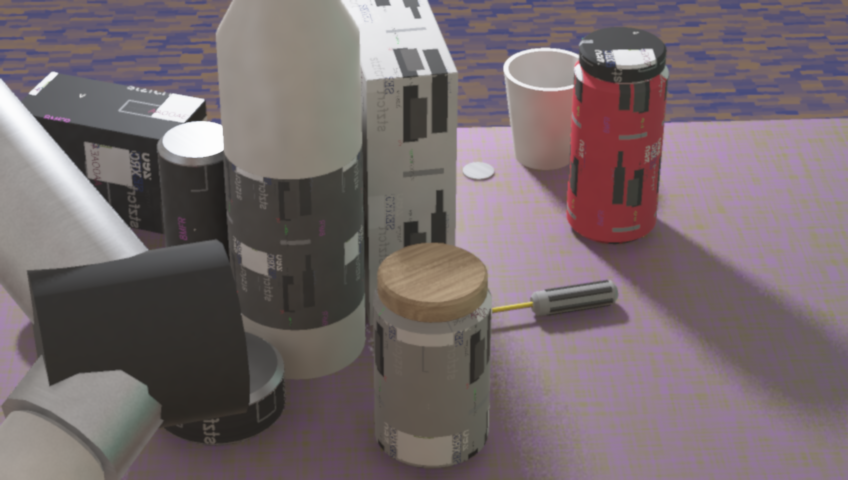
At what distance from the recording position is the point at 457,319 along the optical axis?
1125 mm

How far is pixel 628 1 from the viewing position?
3.46m

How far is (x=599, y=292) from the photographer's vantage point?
131.7cm

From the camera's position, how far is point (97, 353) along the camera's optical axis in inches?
37.77

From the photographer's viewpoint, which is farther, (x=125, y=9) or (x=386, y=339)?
(x=125, y=9)

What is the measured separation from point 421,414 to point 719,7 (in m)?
2.41

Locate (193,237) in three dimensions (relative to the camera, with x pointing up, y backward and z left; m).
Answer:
(0.002, -1.267, 0.153)

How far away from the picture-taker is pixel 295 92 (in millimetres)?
1141

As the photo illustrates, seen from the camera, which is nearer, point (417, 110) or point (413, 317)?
point (413, 317)

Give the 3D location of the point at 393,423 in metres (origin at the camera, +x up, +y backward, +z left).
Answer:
(-0.112, -1.168, 0.019)

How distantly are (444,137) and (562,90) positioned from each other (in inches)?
8.67

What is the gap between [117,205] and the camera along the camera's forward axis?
55.24 inches

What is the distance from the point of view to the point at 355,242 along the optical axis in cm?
122.9

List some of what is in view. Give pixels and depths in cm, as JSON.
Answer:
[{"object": "jar", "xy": [432, 355], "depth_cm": 112.9}]

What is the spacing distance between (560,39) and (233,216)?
2.18 metres

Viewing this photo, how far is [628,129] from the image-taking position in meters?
1.33

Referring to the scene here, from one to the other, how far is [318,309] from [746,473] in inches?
11.41

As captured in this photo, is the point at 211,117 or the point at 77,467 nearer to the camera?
the point at 77,467
